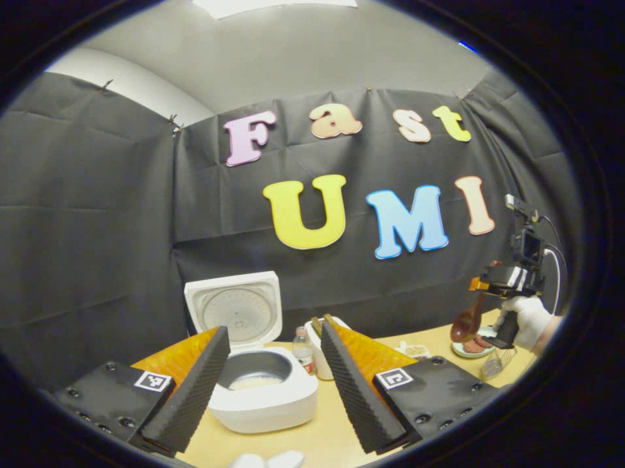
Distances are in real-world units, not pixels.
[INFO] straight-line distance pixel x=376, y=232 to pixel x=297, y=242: 34.4 cm
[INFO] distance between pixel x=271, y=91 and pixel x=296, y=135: 216.8 cm
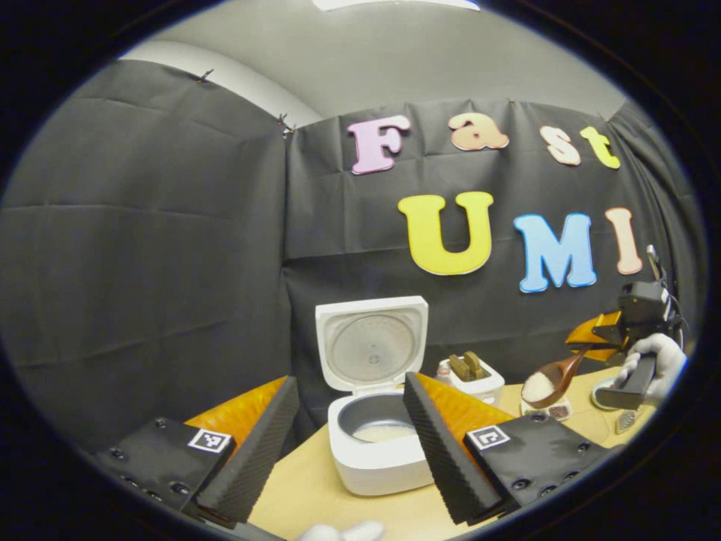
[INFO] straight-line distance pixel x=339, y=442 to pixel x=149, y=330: 58.8 cm
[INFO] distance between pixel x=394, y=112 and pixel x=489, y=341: 126.6 cm
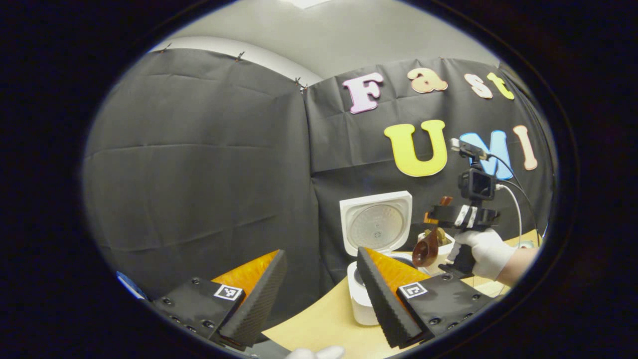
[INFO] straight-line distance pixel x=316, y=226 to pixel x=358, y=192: 39.5 cm
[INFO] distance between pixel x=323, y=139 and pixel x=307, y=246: 82.9 cm
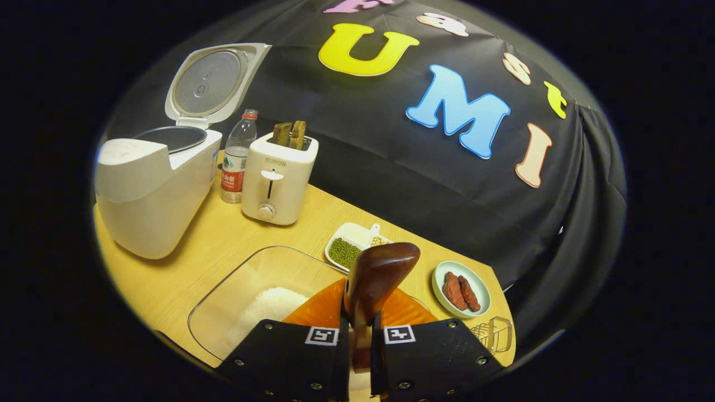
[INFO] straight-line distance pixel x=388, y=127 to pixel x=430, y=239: 48.1 cm
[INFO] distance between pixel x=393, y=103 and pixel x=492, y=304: 74.7 cm
